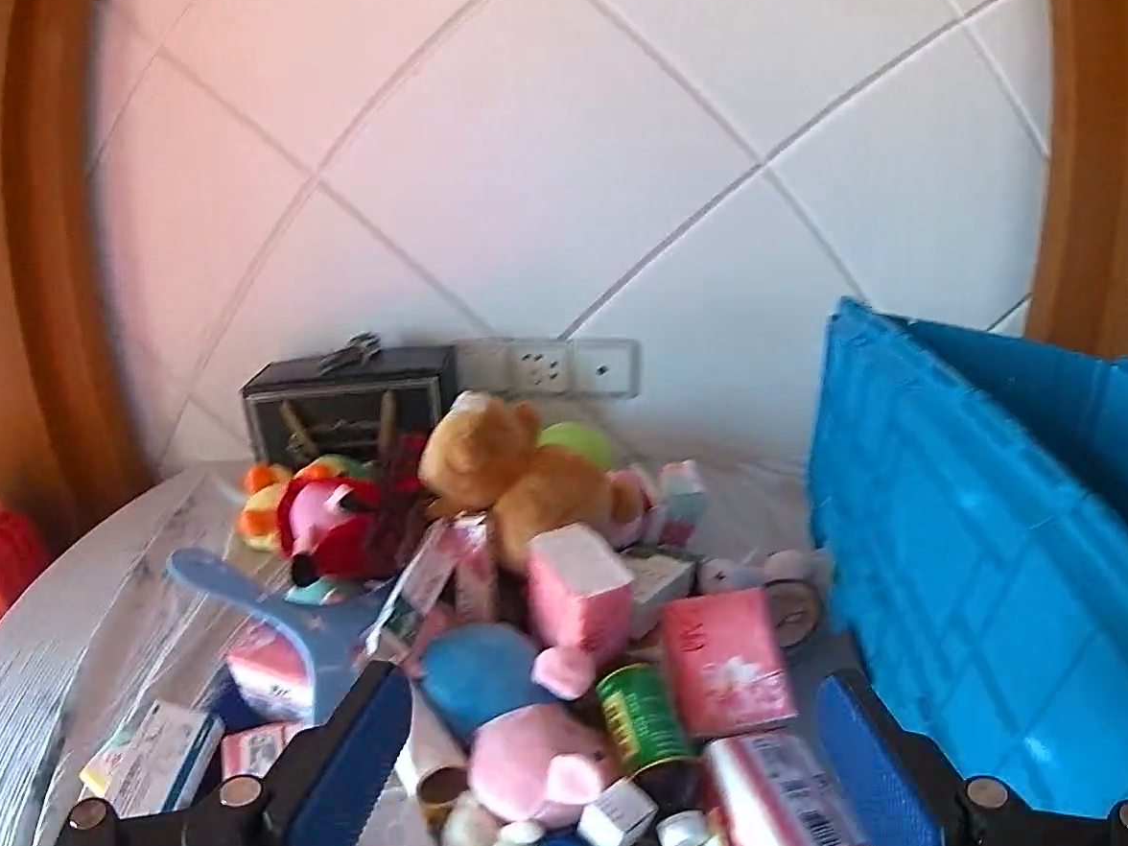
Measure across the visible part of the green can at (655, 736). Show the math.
Actual size ~ 4.5 cm
Edge pixels: (617, 753), (681, 726)
Apparent size = sqrt((681 - 617)**2 + (753 - 726)**2) = 69 px
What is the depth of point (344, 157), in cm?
60.8
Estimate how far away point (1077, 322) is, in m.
0.615
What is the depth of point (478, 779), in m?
0.343
